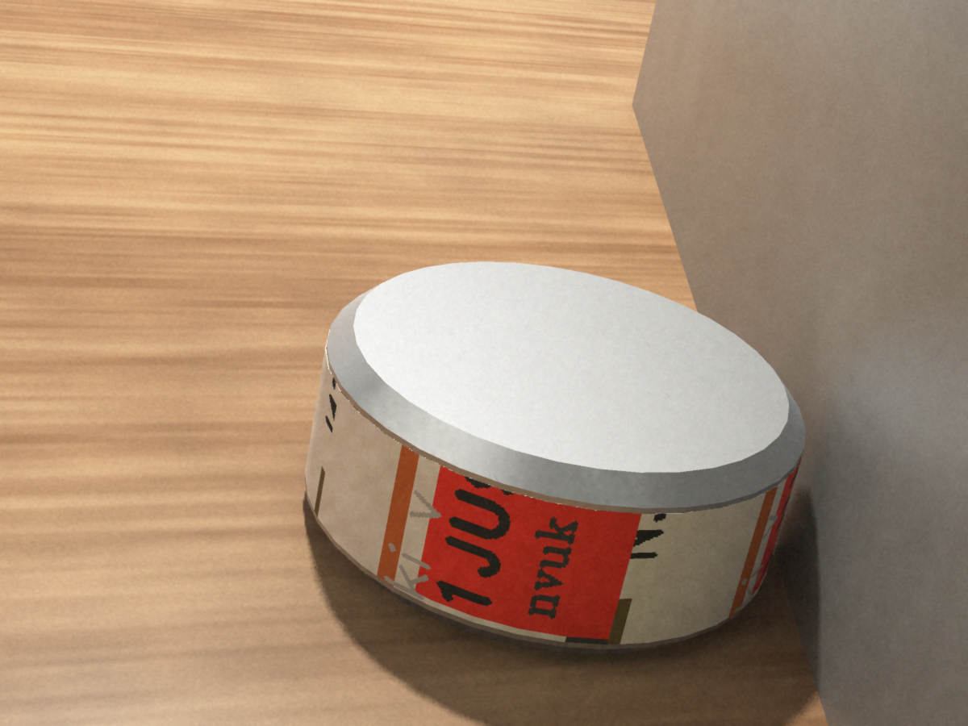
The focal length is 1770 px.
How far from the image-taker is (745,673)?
0.967ft

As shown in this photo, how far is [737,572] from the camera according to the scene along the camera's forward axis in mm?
294

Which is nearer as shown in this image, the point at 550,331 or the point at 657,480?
the point at 657,480

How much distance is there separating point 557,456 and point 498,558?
19 millimetres

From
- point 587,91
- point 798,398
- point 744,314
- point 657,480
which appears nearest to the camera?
point 657,480

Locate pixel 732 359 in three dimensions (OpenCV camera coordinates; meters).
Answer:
(0.045, -0.001, 0.320)

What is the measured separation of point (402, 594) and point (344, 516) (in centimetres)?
1.7

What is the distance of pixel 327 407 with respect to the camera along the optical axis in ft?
0.979

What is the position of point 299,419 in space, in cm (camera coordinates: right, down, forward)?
(-3.6, 1.1, 34.3)

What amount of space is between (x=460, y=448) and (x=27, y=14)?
31.2cm

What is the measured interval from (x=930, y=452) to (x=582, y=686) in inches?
2.63

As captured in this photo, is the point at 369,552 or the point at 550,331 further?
the point at 550,331

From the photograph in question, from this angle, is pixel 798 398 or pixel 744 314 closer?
pixel 798 398

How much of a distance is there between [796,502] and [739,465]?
0.041 meters

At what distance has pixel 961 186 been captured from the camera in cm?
26.5

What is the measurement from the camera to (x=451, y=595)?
28.4 cm

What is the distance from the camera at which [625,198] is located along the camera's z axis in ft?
1.598

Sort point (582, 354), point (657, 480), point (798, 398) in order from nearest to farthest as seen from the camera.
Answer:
1. point (657, 480)
2. point (582, 354)
3. point (798, 398)

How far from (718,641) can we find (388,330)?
0.077m

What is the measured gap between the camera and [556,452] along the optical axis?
0.907 feet

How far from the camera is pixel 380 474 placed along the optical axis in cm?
28.5

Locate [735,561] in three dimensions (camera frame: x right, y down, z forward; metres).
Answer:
(0.041, 0.033, 0.291)

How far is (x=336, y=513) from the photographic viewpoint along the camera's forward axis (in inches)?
11.67
